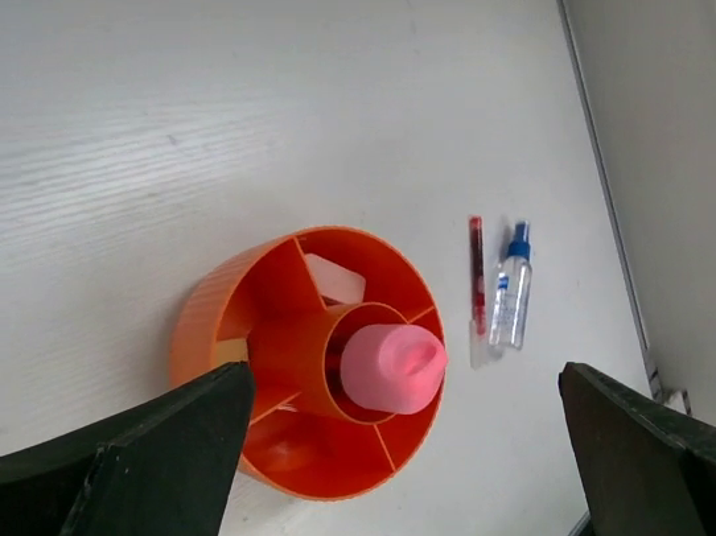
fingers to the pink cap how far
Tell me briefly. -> About 82 mm straight-line.
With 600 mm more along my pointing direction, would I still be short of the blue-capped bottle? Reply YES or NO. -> NO
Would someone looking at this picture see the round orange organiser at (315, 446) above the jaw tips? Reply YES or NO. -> NO.
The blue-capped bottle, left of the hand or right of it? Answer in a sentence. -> It's right for the blue-capped bottle.
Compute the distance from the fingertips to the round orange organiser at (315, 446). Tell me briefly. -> roughly 204 mm
